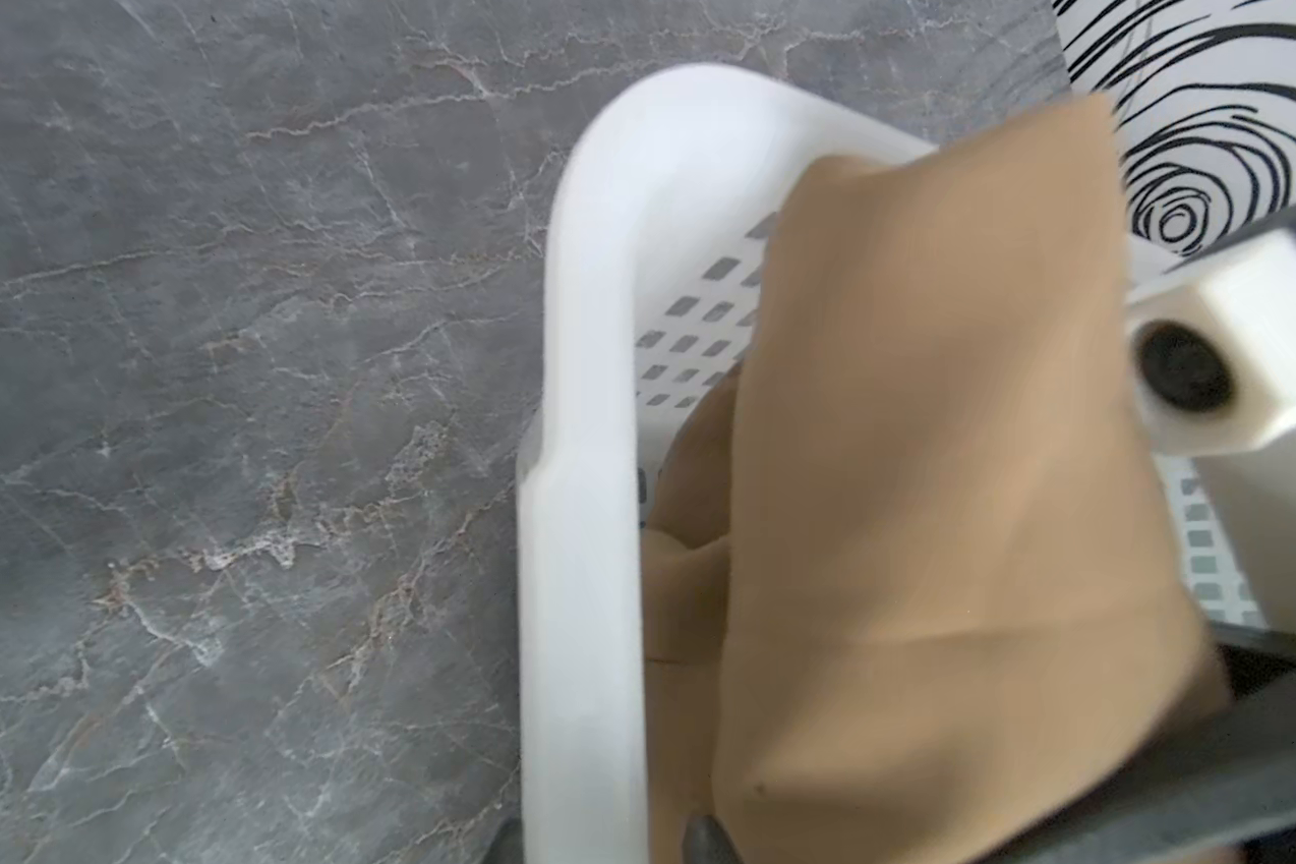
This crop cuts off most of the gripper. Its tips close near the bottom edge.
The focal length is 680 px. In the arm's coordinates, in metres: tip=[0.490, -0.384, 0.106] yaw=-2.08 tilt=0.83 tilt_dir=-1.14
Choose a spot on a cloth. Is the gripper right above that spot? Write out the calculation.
Cloth: pixel (922, 619)
Spot straight below the gripper: (408, 721)
Gap right in the image ≈ 0.027 m
Gap up in the image ≈ 0.029 m
Image right, in the arm's axes = (cos(yaw), sin(yaw)) = (cos(-2.08), sin(-2.08)) = (-0.487, -0.873)
Image up, in the arm's axes = (-sin(yaw), cos(yaw)) = (0.873, -0.487)
Move = gap right × image right + gap up × image up = 0.027 × (-0.487, -0.873) + 0.029 × (0.873, -0.487) = (0.012, -0.038) m
Goal = tip + move = (0.490, -0.384) + (0.012, -0.038) = (0.502, -0.422) m
Distance to move = √(0.012² + (-0.038)²) = 0.040 m
Lined up (within 0.02 m)? 0.040 ≥ 0.02, so no
